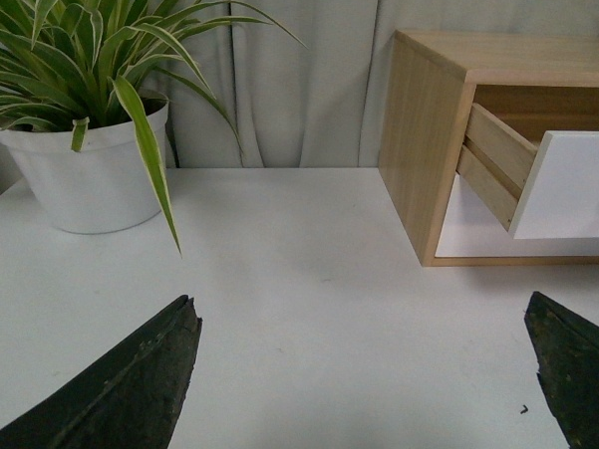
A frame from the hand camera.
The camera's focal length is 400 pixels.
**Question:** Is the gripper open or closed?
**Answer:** It's open.

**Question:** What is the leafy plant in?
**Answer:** A white pot.

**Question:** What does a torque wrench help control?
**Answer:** How tightly a bolt is fastened.

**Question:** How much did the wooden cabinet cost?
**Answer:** I can't tell the cabinet's price from a photo.

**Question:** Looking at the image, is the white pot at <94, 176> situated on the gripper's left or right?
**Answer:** Left

